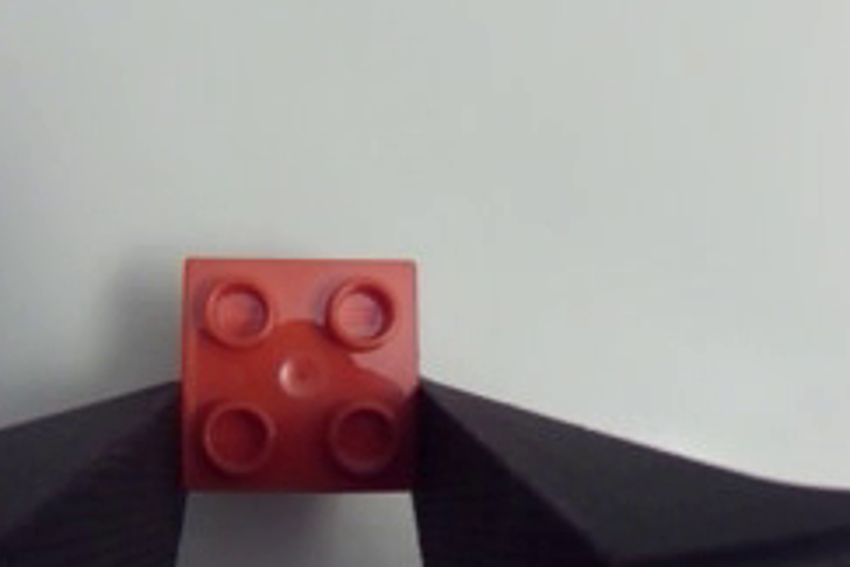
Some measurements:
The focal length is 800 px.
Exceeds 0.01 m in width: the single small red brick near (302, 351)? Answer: yes
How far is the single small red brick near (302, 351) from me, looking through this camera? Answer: roughly 10.8 cm
